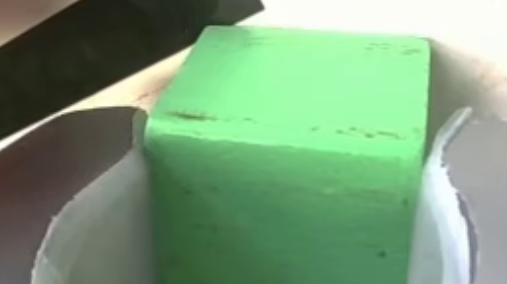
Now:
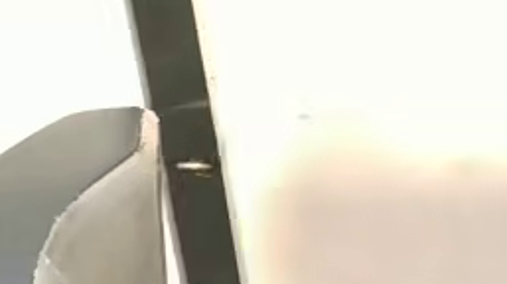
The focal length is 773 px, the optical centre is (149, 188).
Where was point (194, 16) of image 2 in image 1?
out of view
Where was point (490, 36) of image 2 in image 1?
out of view
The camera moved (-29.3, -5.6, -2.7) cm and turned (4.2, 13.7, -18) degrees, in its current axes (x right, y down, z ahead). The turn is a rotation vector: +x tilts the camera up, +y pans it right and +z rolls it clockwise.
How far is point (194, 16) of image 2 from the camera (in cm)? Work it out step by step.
Match in image 1: out of view, so can't triangulate
Depth by eye ≈ 21.4 cm
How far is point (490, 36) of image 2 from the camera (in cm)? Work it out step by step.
Match in image 1: out of view, so can't triangulate
Depth by eye ≈ 19.6 cm
